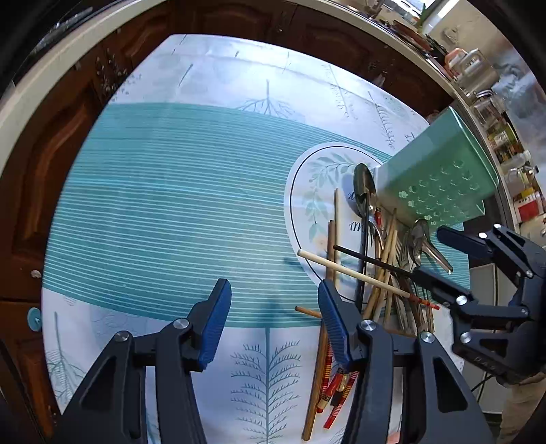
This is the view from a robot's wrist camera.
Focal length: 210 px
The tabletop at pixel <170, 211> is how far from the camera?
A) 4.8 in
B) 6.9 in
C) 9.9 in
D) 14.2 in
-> B) 6.9 in
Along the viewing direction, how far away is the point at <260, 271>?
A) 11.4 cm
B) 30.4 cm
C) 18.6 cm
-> C) 18.6 cm
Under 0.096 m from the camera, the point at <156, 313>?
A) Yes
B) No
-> B) No
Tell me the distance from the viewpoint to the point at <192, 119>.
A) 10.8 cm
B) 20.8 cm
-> B) 20.8 cm
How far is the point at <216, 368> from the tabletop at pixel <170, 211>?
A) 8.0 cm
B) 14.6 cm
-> B) 14.6 cm
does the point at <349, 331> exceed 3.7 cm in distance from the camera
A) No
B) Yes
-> B) Yes
